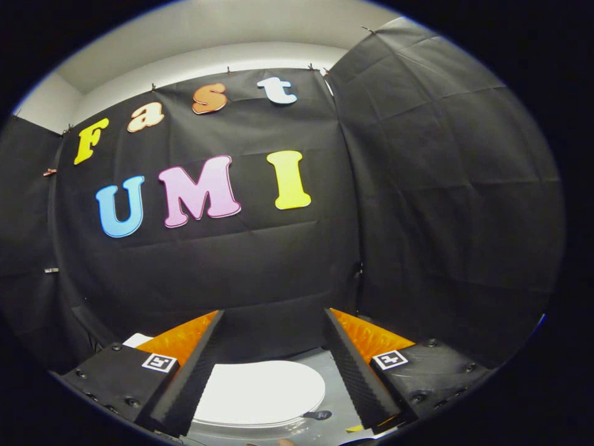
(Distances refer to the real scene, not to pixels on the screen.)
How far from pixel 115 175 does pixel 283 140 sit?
90.2cm

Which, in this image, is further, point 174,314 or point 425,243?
point 174,314

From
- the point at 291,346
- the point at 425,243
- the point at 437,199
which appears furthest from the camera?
the point at 291,346

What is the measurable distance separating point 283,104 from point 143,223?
97.2 centimetres

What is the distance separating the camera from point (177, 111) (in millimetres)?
809

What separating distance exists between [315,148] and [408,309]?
0.926 meters

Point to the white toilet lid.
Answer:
[261,390]

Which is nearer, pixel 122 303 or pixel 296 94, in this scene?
pixel 122 303

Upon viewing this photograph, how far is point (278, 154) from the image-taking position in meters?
0.858

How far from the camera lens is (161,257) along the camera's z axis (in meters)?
0.734

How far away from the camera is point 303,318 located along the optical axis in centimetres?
85.4

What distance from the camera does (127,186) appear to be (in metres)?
0.724

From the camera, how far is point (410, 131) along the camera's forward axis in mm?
623

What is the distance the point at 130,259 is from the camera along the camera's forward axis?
2.300 ft

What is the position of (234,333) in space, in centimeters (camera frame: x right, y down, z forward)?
(-27.8, 59.1, 78.1)

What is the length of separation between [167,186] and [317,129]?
2.538 feet

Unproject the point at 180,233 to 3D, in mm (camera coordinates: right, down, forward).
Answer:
(-492, 46, 759)

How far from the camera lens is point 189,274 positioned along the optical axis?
2.474 feet
